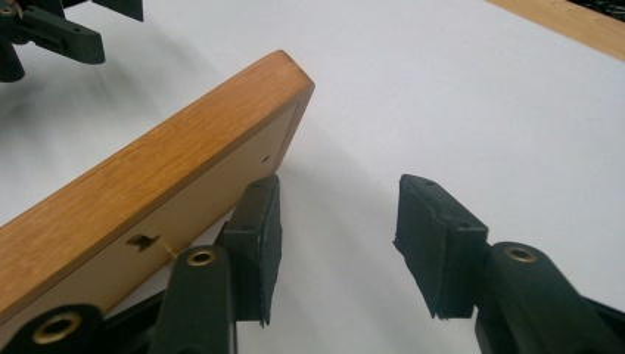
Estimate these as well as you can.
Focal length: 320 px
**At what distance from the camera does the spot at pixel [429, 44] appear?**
About 30.1 cm

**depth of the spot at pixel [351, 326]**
About 17.2 cm

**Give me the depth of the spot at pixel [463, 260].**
About 7.2 cm

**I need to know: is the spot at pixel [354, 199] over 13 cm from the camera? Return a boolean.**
True

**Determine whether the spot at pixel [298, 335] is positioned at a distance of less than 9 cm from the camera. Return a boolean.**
False

